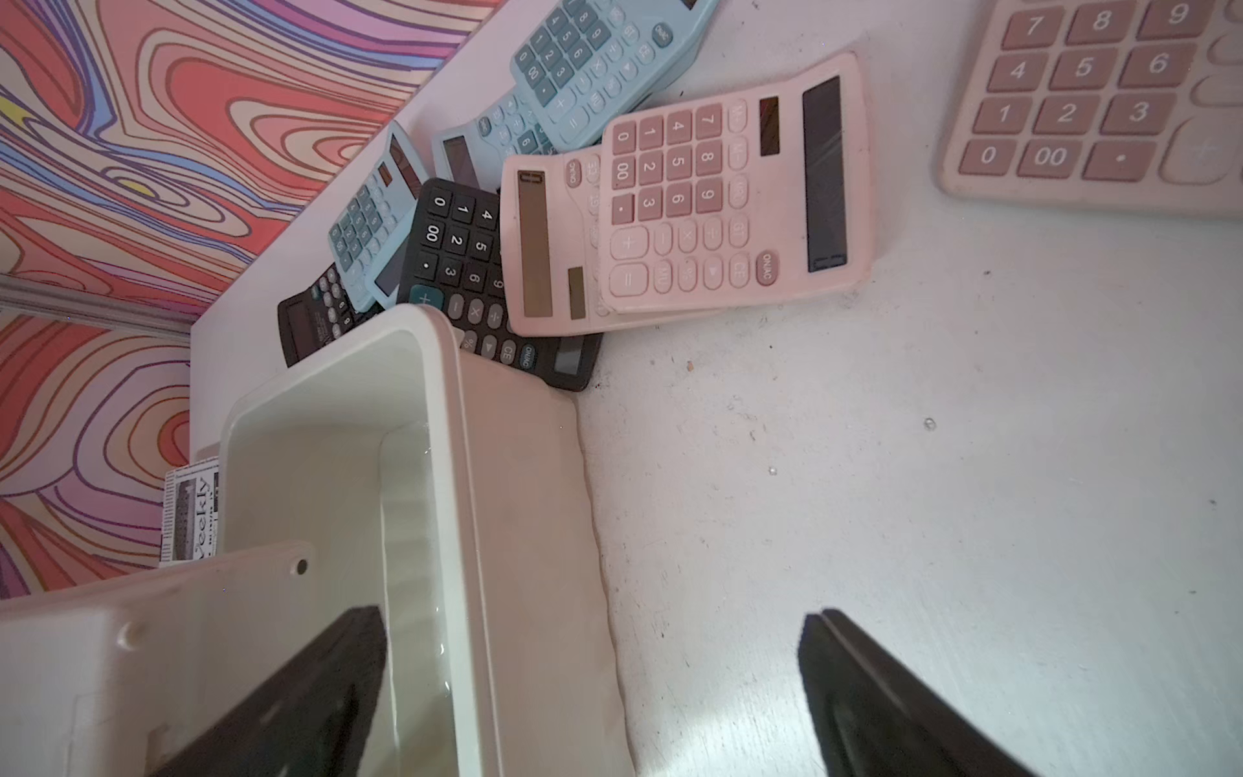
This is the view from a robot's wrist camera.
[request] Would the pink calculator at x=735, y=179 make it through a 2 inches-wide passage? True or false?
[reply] false
